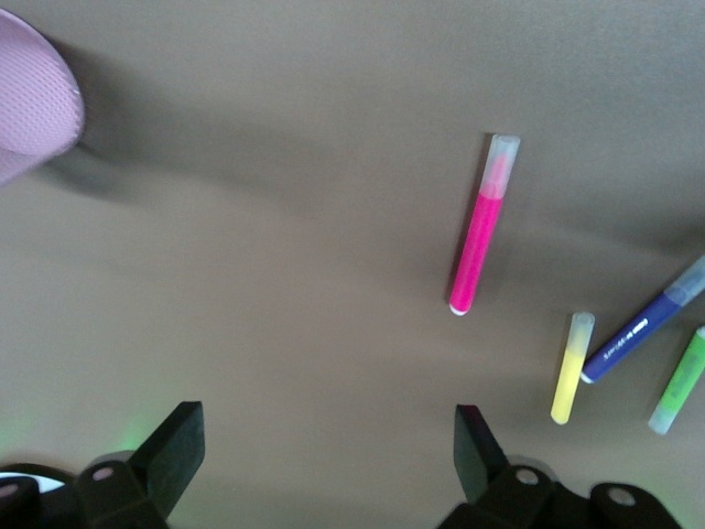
Along the optical axis, the surface at (64, 284) is offset behind the surface at (537, 110) by nine centimetres.
The camera is separated from the surface at (402, 407) by forty centimetres.
The estimated depth of the surface at (321, 148) from the camera is twenty-five centimetres.
The camera is separated from the surface at (40, 47) by twenty-two centimetres.
The surface at (537, 110) lies at a distance from the surface at (40, 47) of about twenty-seven centimetres.
As the crow flies, the surface at (321, 148) to the surface at (125, 412) is thirty-five centimetres.
From where the picture was taken, the surface at (125, 412) is about forty-three centimetres away.
The range from the camera to the surface at (279, 235) is twenty-nine centimetres.
